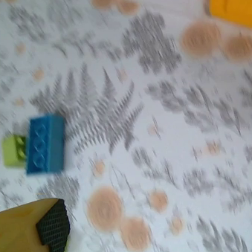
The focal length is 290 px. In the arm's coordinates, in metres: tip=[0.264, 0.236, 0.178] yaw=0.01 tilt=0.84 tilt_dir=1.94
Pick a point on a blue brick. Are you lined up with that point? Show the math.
Blue brick: at (44, 143)
Going straight down, the gripper lands at: (244, 201)
Gap right in the picture ≈ -0.197 m
Gap up in the picture ≈ 0.062 m
Picture right, in the arm's axes = (cos(yaw), sin(yaw)) = (cos(0.01), sin(0.01)) = (1.000, 0.010)
Picture up, in the arm's axes = (-sin(yaw), cos(yaw)) = (-0.010, 1.000)
Move = gap right × picture right + gap up × picture up = -0.197 × (1.000, 0.010) + 0.062 × (-0.010, 1.000) = (-0.198, 0.060) m
New position = tip + move = (0.264, 0.236) + (-0.198, 0.060) = (0.066, 0.296) m
Length of the move = √((-0.198)² + 0.060²) = 0.207 m
Lined up (within 0.02 m)? 0.207 ≥ 0.02, so no
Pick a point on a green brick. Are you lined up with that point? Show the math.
Green brick: at (15, 149)
Going straight down, the gripper lands at: (244, 201)
Gap right in the picture ≈ -0.228 m
Gap up in the picture ≈ 0.055 m
Picture right, in the arm's axes = (cos(yaw), sin(yaw)) = (cos(0.01), sin(0.01)) = (1.000, 0.010)
Picture up, in the arm's axes = (-sin(yaw), cos(yaw)) = (-0.010, 1.000)
Move = gap right × picture right + gap up × picture up = -0.228 × (1.000, 0.010) + 0.055 × (-0.010, 1.000) = (-0.229, 0.053) m
New position = tip + move = (0.264, 0.236) + (-0.229, 0.053) = (0.035, 0.289) m
Length of the move = √((-0.229)² + 0.053²) = 0.235 m
Lined up (within 0.02 m)? 0.235 ≥ 0.02, so no
